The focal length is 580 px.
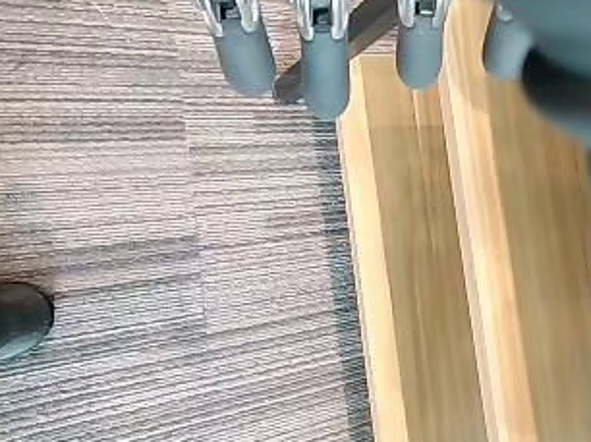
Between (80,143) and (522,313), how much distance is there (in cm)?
40.9

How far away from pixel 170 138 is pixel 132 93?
0.055 m

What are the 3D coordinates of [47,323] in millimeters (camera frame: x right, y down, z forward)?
(-207, 85, 515)

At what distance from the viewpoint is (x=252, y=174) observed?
2.011 feet

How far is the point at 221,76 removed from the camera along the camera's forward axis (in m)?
0.606

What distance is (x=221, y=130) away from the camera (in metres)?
0.602

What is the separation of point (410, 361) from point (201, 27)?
39.4cm

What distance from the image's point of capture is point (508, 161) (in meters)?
0.382

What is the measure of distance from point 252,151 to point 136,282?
0.571ft

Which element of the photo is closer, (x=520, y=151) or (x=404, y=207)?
(x=520, y=151)

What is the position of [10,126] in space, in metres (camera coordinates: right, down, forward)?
(-0.247, -0.084, 0.530)

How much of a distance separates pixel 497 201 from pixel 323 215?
11.07 inches

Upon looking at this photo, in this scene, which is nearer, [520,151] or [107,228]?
[520,151]

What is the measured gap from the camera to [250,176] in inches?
24.08

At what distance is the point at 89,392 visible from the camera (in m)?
0.542

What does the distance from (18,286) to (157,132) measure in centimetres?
18.3

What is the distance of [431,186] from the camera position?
569mm

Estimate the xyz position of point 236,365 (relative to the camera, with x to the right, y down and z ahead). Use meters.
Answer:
(-0.057, 0.143, 0.593)

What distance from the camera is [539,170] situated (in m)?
0.382

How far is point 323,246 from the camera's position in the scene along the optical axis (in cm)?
63.9
